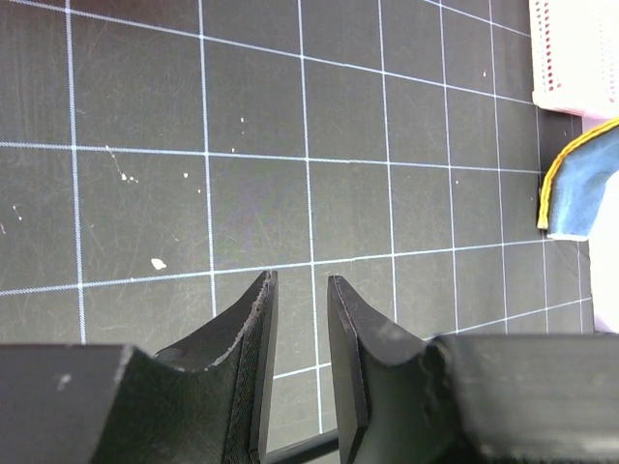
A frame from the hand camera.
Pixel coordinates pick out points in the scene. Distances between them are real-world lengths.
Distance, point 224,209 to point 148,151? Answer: 81mm
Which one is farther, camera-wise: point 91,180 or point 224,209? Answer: Point 224,209
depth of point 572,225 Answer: 585mm
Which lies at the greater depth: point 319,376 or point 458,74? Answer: Point 458,74
